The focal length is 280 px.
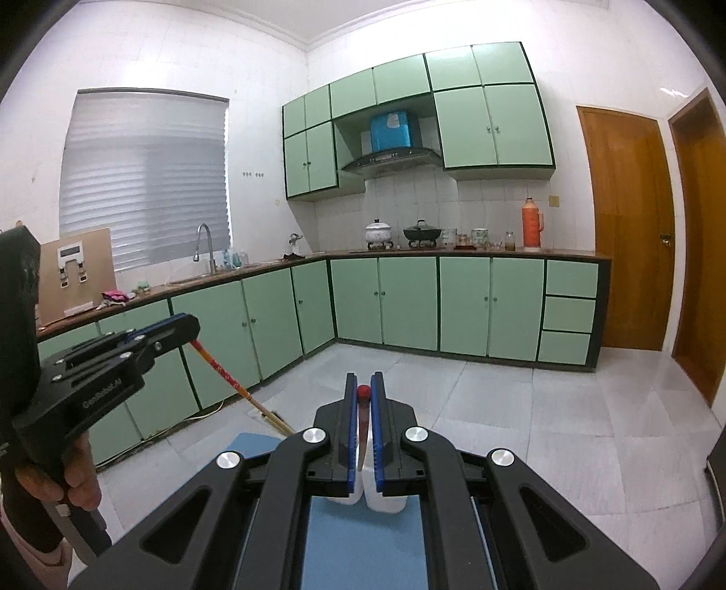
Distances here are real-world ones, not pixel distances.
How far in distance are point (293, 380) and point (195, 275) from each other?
1.069m

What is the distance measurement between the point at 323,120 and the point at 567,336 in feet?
8.498

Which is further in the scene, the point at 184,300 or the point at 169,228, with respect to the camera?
the point at 169,228

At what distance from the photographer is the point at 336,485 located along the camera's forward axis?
0.208ft

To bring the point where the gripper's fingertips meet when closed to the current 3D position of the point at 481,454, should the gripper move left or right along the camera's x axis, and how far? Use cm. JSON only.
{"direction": "right", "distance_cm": 51.8}

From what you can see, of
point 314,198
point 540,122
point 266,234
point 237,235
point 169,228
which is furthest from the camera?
point 314,198

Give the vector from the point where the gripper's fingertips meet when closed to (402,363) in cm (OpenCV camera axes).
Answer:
(28.7, 35.4, 185.5)

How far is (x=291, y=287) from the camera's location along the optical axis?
1.971 m

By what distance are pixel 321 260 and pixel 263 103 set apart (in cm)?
175.6

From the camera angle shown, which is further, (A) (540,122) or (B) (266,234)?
(B) (266,234)

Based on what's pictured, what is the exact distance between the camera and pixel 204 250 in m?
1.829

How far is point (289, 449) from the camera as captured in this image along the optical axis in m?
0.070

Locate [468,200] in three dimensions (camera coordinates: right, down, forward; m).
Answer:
(0.874, -0.906, 2.078)

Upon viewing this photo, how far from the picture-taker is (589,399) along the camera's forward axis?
1.167 m

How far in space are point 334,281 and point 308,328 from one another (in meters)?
0.466

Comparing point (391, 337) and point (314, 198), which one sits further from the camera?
point (314, 198)

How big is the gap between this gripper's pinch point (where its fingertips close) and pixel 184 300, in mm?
1502

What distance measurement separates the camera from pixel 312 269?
2172mm

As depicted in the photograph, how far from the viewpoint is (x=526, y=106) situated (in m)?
1.238

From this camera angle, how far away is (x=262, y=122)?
2.112m

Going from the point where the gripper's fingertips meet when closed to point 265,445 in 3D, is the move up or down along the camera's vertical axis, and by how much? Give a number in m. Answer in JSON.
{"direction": "down", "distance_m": 0.262}

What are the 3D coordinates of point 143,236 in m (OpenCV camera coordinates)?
(-1.484, -0.492, 1.406)

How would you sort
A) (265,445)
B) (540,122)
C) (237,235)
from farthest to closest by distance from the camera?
(237,235), (540,122), (265,445)

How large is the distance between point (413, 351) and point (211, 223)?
188.7 centimetres

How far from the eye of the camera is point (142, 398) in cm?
106.5

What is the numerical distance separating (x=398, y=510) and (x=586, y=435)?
1.208 metres

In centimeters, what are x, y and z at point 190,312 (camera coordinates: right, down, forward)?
(-93.9, 1.4, 131.5)
